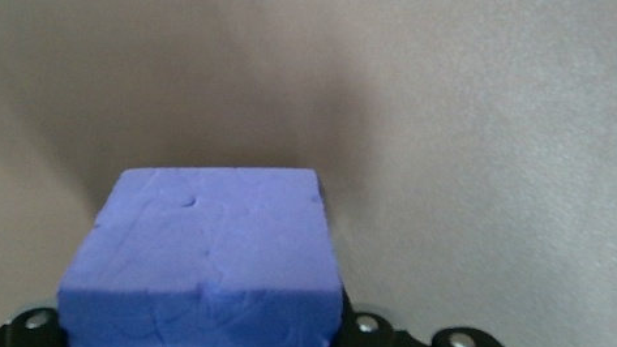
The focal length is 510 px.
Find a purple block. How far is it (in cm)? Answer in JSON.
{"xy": [201, 286], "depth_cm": 10.4}
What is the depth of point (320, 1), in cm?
14.7
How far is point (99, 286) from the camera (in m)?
0.10
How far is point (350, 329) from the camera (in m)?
0.11
